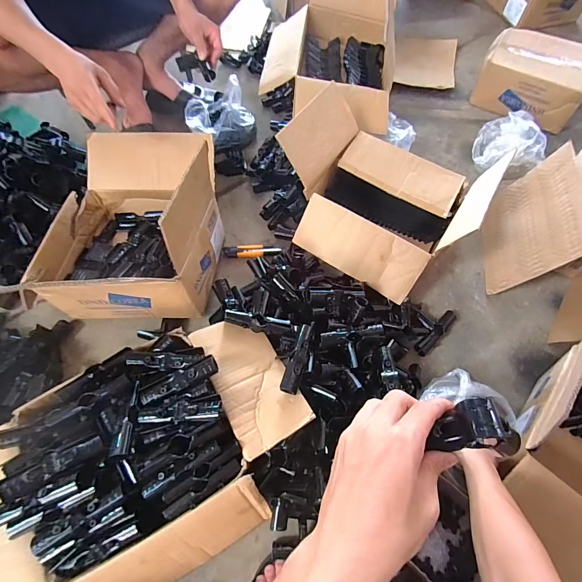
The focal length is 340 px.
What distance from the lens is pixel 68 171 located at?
99.4 centimetres

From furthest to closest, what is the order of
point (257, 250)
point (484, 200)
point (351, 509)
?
point (257, 250) > point (484, 200) > point (351, 509)

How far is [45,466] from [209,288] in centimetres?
42.7

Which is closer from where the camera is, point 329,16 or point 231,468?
point 231,468

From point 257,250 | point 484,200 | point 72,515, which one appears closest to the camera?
point 72,515

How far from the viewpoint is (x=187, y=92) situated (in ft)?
3.931

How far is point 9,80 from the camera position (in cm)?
81.6

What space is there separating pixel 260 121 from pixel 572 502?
49.48 inches

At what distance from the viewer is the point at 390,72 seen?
3.334 feet

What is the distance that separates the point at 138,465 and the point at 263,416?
20.7 cm

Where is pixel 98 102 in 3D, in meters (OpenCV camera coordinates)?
(-0.371, -0.366, 0.720)

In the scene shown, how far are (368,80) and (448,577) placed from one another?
1329mm

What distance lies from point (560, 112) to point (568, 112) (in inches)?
0.82

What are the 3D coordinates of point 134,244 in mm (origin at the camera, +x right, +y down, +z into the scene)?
(-358, -104, 831)

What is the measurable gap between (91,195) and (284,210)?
469mm

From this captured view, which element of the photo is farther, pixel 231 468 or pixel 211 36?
pixel 211 36

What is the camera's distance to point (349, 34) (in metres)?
1.176

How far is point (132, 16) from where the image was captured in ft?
3.629

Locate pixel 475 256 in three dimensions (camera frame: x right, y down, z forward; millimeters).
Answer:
(519, -94, 902)

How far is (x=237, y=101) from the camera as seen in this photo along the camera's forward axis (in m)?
1.067

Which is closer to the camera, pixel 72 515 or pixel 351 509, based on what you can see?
pixel 351 509

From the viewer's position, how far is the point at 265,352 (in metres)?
0.675

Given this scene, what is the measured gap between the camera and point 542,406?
55.7cm
